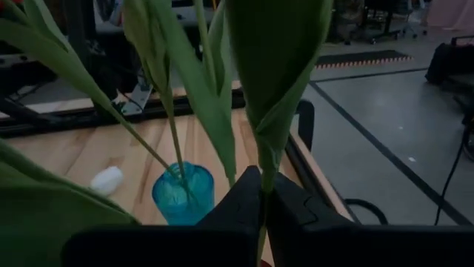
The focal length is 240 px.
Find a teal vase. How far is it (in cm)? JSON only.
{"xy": [183, 207], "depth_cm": 25.9}
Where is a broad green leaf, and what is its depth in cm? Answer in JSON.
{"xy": [208, 107], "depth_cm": 13.1}
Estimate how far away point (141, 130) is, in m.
0.517
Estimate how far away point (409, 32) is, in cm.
395.0
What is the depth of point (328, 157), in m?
1.649
